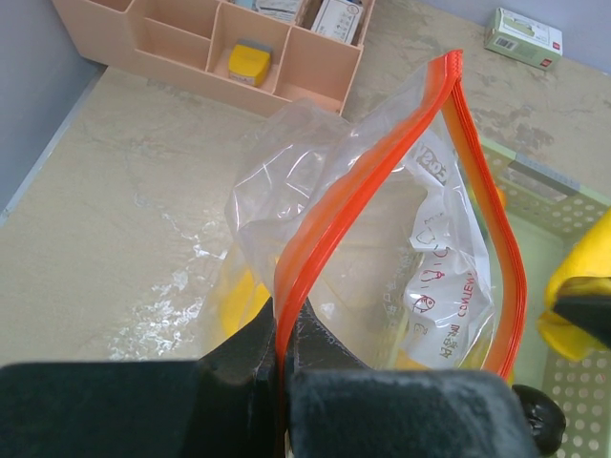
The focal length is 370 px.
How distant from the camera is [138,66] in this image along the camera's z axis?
438 mm

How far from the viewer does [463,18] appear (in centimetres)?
59.7

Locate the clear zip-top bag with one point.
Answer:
(315,172)

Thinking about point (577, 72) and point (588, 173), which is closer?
point (588, 173)

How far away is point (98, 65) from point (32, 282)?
0.915ft

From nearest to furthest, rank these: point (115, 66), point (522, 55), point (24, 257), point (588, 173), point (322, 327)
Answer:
1. point (322, 327)
2. point (24, 257)
3. point (115, 66)
4. point (588, 173)
5. point (522, 55)

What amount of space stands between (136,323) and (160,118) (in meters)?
0.237

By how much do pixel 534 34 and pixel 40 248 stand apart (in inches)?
28.09

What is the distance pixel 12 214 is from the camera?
37.2cm

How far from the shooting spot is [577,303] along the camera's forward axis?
0.230 metres

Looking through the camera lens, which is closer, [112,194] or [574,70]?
[112,194]

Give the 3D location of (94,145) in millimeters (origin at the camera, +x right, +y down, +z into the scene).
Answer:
(-242, -97, 412)

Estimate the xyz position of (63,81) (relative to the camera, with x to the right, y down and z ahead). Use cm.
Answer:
(-29.2, -17.8, 43.3)

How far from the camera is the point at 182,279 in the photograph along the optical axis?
0.379 metres

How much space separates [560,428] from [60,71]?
0.648 meters

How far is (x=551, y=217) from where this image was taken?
0.447m

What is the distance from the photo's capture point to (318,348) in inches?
3.31

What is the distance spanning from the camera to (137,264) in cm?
37.6
